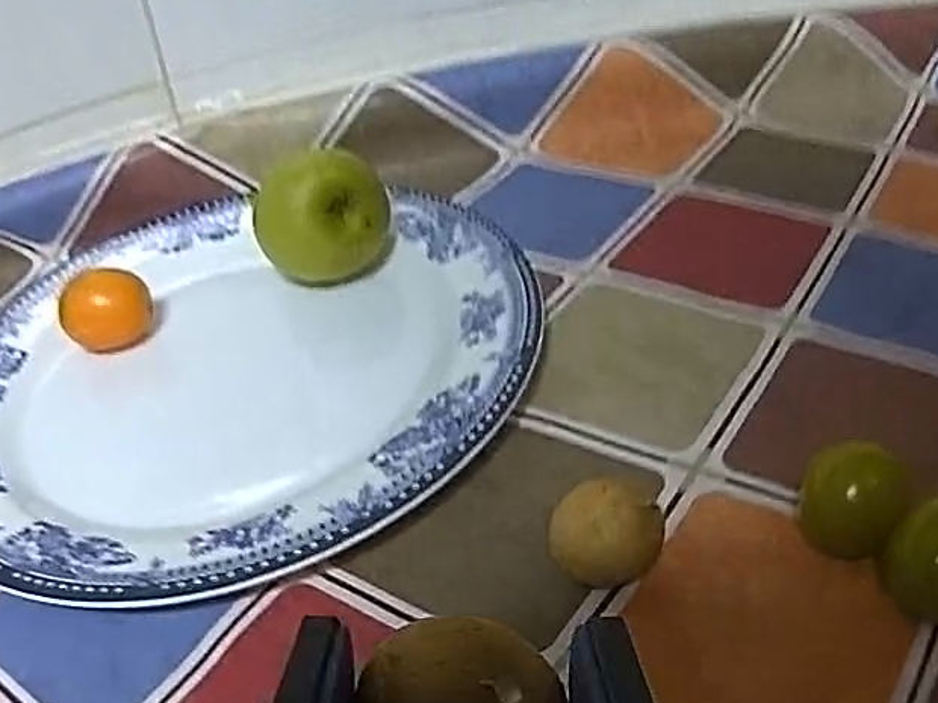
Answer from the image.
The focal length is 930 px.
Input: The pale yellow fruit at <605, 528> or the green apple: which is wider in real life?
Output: green apple
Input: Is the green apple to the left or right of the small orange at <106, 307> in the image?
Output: right
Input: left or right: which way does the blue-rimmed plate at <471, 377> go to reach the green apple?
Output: left
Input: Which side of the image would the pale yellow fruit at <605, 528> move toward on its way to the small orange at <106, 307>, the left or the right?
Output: left
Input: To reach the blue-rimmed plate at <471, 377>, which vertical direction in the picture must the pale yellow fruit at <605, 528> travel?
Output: up
